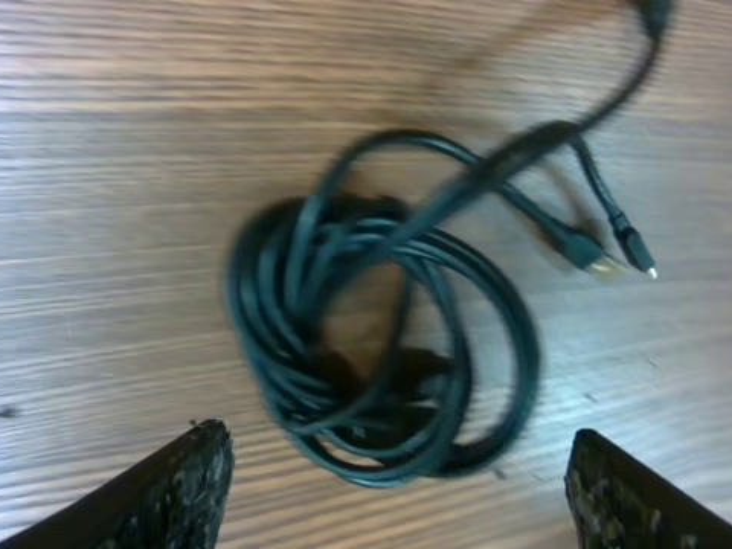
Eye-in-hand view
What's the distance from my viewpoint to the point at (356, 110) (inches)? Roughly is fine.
7 in
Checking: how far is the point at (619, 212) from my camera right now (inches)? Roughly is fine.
9 in
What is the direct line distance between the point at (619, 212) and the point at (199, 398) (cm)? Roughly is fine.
20 cm
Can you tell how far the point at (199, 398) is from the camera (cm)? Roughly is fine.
20 cm
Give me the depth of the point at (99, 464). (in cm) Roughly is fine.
19 cm
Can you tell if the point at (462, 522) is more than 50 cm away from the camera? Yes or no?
No
